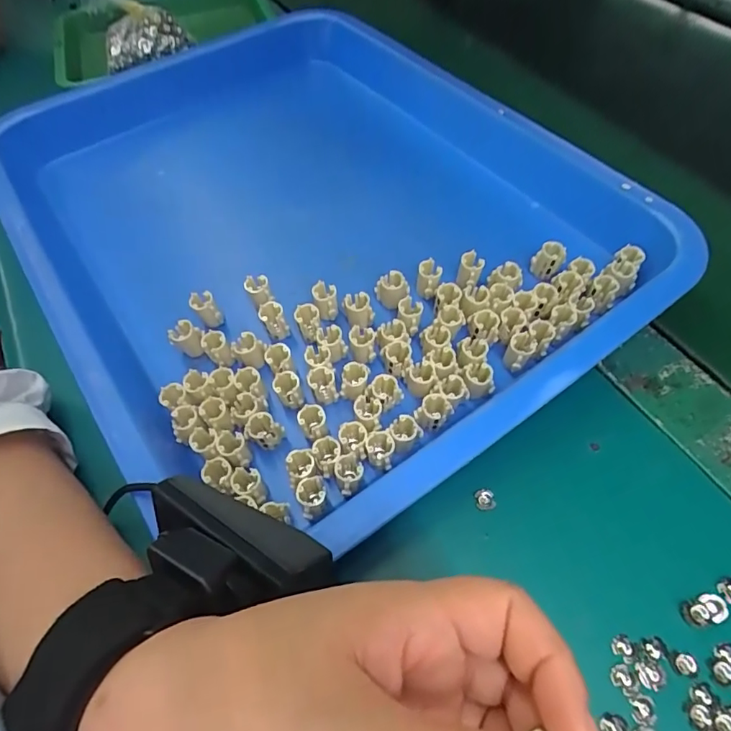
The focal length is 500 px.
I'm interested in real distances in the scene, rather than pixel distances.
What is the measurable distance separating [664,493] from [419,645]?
0.176m

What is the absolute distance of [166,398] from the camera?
0.266 meters

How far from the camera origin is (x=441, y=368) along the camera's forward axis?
0.266 m

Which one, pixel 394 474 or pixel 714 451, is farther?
pixel 714 451

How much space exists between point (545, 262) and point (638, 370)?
84 mm

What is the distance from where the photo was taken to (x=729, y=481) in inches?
9.79

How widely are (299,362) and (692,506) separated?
0.219 meters

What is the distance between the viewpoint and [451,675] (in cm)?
14.2

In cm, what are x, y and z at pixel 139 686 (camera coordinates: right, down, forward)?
(-5.9, 8.4, 12.9)

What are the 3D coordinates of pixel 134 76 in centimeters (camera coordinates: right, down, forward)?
(-19.7, -24.6, 42.4)

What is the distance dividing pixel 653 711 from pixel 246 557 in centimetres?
17.7

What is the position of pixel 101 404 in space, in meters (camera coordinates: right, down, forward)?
(-0.138, 0.021, 0.261)

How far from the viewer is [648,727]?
19.9 cm

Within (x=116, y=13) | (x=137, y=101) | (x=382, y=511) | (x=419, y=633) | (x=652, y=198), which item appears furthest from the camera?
(x=116, y=13)

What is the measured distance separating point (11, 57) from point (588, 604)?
2.404ft

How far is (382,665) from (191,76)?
18.08 inches

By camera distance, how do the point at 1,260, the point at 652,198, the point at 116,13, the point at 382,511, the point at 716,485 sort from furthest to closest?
1. the point at 116,13
2. the point at 1,260
3. the point at 652,198
4. the point at 716,485
5. the point at 382,511

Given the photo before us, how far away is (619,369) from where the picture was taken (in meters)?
0.285

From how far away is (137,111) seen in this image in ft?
1.389

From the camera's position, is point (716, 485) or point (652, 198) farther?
point (652, 198)

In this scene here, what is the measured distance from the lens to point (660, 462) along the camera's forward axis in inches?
10.19

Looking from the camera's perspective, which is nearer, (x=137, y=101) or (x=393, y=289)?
(x=393, y=289)

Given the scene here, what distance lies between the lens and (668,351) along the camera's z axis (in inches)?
11.49
